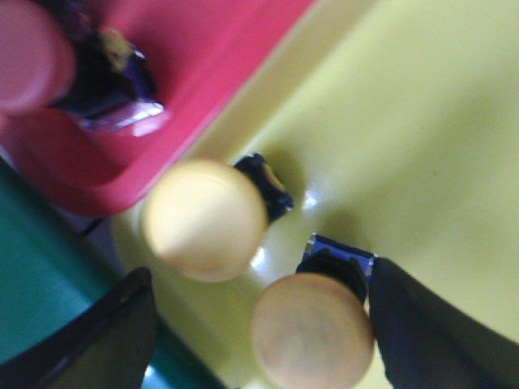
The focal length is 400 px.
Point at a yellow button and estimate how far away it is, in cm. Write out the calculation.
Location: (312, 331)
Opposite edges: (251, 330), (371, 330)
Apparent size = 371 − 251 = 120 px
Physical size ≈ 3.3 cm
Distance from the camera = focal length × physical size ÷ apparent size = 400 × 3.3 ÷ 120 = 11.0 cm
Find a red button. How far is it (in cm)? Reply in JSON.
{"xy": [28, 57], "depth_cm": 13.1}
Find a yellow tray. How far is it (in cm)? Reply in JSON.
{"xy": [422, 122], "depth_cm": 17.9}
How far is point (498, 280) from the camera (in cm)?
17.4
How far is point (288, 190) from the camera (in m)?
0.191
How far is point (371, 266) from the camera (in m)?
0.147
